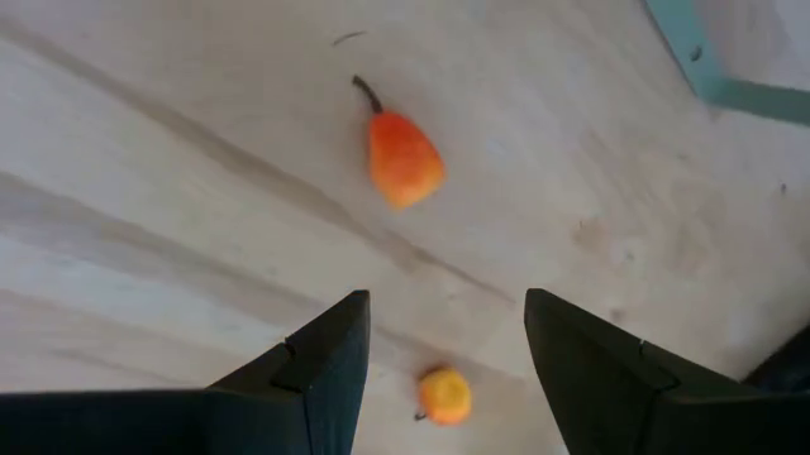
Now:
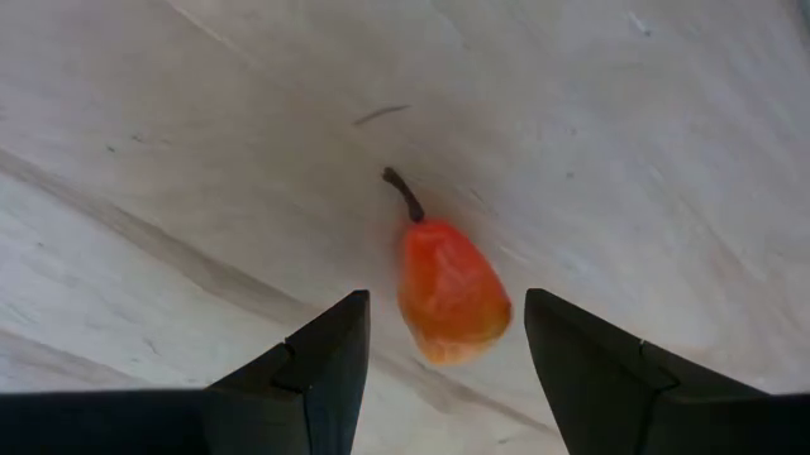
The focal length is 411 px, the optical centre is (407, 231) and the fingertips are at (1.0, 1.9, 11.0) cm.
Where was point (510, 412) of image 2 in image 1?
[458, 272]
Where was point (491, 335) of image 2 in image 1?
[434, 184]
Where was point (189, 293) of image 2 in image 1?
[213, 171]
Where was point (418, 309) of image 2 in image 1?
[379, 172]
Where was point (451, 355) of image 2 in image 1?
[405, 197]
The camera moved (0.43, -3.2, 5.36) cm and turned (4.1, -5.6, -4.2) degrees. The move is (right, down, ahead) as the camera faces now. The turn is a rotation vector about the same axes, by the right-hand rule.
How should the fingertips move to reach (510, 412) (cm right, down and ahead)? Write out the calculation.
Same point in image 1: (458, 272)
Lens distortion: small
Without the rotation = (458, 272) rotated by (-4.1, 5.6, 4.2) degrees = (496, 308)
Shift in y = 308 - 412 = -104 px
Pixels from centre = 308 - 231 = 77 px
Depth = (focal length × move down - pixels from centre × move ahead) / shift = (411 × (-3.2) - 77 × 5.36) / (-104) = (-1315.2 - 412.72) / (-104) = -1727.92 / (-104) = 16.6 cm
Right of the camera = (x - centre x) × depth / focal length = (510 - 407) × 16.6 / 411 = 4.2 cm
Down from the camera = (y - centre y) × depth / focal length = (412 - 231) × 16.6 / 411 = 7.3 cm
Offset = (right, down, depth) - fingertips = (4.2, 7.3, 16.6) - (1.0, 1.9, 11.0) = (3.2, 5.4, 5.6) cm
If I closed now, would that point be between the fingertips? no
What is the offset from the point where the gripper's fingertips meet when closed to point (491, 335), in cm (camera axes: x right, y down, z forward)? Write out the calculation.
Same point in image 1: (434, 184)
Lens distortion: small
Without the rotation = (434, 184) rotated by (-4.1, 5.6, 4.2) degrees = (477, 217)
Shift in y = 217 - 335 = -118 px
Pixels from centre = 217 - 231 = -14 px
Depth = (focal length × move down - pixels from centre × move ahead) / shift = (411 × (-3.2) - (-14) × 5.36) / (-118) = (-1315.2 - (-75.04)) / (-118) = -1240.16 / (-118) = 10.5 cm
Right of the camera = (x - centre x) × depth / focal length = (491 - 407) × 10.5 / 411 = 2.1 cm
Down from the camera = (y - centre y) × depth / focal length = (335 - 231) × 10.5 / 411 = 2.7 cm
Offset = (right, down, depth) - fingertips = (2.1, 2.7, 10.5) - (1.0, 1.9, 11.0) = (1.1, 0.8, -0.5) cm
If I closed now, would that point be between the fingertips? yes
